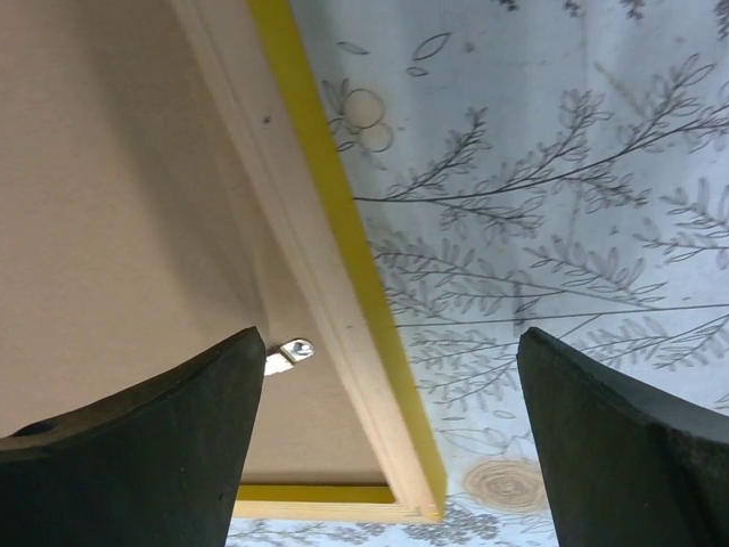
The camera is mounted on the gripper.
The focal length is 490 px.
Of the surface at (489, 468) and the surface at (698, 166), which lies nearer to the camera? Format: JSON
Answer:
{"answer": "surface at (698, 166)"}
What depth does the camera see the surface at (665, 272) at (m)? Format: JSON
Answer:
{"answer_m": 0.129}
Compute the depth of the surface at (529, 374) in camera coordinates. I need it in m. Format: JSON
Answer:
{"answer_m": 0.136}
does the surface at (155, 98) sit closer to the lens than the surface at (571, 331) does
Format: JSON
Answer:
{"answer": true}
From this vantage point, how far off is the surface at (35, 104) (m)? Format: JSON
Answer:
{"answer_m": 0.135}
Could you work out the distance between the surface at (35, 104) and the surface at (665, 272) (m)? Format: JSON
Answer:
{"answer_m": 0.175}
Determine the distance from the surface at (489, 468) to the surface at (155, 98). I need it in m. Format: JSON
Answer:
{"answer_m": 0.176}
